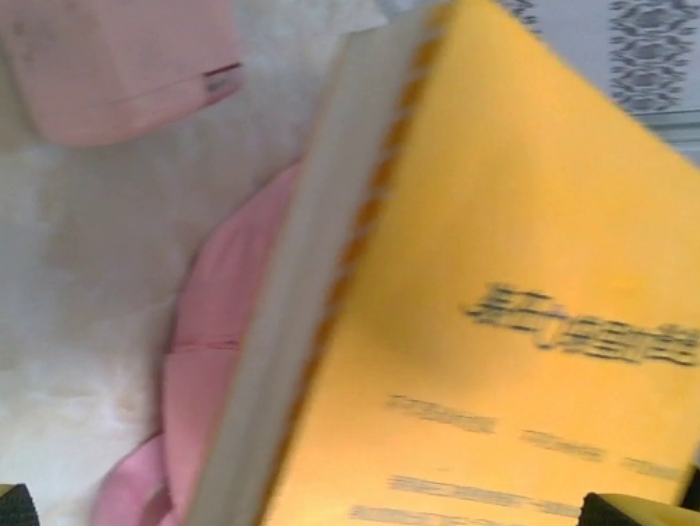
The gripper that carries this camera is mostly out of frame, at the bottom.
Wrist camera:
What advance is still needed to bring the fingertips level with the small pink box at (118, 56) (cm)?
13
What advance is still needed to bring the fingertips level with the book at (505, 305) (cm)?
3
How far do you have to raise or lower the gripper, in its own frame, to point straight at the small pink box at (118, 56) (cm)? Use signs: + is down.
-7
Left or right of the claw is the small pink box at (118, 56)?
left
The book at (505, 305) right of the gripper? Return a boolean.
true
